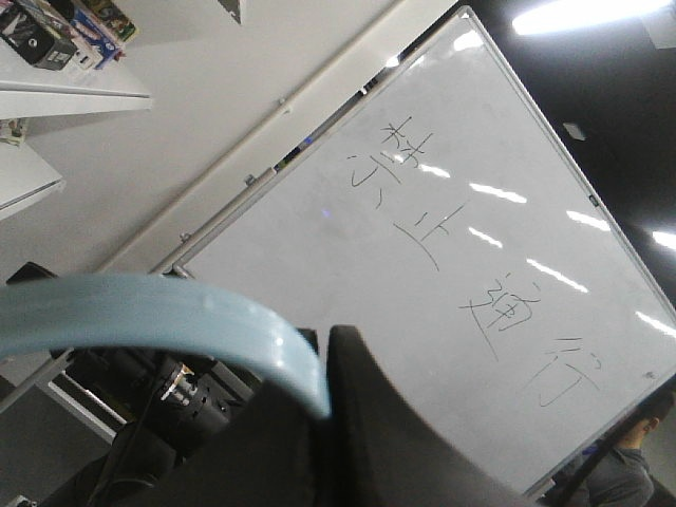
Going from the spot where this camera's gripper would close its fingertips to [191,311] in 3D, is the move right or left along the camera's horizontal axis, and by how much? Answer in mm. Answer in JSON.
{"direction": "left", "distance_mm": 20}

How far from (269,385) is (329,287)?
1.165 m

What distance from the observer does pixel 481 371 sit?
1.342 metres

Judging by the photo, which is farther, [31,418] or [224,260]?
[31,418]

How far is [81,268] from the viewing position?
148.5cm

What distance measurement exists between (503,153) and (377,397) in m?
1.244

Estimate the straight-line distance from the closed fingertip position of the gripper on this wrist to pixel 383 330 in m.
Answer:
1.194

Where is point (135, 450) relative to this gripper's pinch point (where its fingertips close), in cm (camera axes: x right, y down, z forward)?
(-16.1, 15.2, 32.4)

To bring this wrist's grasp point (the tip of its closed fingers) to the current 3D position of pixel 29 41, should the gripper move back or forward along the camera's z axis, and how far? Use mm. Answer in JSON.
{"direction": "forward", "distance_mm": 461}

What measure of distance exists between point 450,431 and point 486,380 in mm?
165

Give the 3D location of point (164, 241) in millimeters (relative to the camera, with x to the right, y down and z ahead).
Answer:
(-462, 18, 1493)

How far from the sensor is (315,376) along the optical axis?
92 millimetres

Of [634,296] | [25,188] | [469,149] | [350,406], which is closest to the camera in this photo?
[350,406]

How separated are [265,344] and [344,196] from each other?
3.706ft

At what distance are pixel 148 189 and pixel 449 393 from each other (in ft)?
3.227

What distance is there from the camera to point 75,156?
1423mm

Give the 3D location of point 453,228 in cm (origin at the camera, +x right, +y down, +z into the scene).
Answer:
(31.0, -1.5, 125.7)

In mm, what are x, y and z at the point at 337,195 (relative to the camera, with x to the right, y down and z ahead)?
(28, -90, 1203)

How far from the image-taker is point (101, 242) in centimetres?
147.7

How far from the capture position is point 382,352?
1.299m

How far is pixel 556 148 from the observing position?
1.256 m

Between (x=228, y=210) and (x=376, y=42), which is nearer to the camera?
(x=228, y=210)

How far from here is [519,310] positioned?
1322 millimetres

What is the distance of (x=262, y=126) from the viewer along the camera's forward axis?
1.460m

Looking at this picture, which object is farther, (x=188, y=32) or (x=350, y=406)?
(x=188, y=32)

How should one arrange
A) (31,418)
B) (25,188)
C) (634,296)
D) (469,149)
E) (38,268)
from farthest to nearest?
(31,418) → (634,296) → (469,149) → (25,188) → (38,268)

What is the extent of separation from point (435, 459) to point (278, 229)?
1.139 meters
